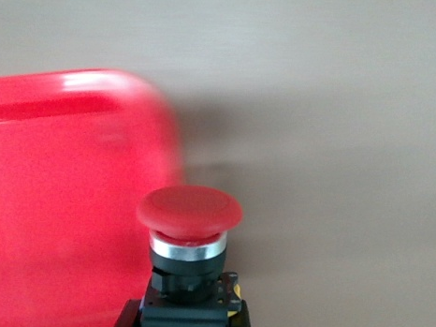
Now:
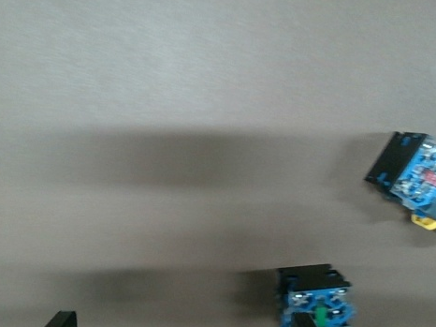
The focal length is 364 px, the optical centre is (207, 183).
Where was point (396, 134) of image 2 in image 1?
out of view
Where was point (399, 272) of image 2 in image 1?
out of view
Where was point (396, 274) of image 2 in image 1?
out of view
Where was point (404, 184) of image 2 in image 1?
out of view
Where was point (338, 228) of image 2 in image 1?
out of view
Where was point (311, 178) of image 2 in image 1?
out of view
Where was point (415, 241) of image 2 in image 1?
out of view
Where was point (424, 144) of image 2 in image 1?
out of view
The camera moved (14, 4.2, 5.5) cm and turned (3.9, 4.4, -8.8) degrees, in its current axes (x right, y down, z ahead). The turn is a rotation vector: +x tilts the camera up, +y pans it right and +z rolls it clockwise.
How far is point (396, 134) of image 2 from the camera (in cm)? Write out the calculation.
Same point in image 1: out of view, so can't triangulate
Depth ≈ 19.8 cm
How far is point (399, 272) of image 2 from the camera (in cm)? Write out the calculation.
Same point in image 1: out of view, so can't triangulate
Depth ≈ 21.9 cm
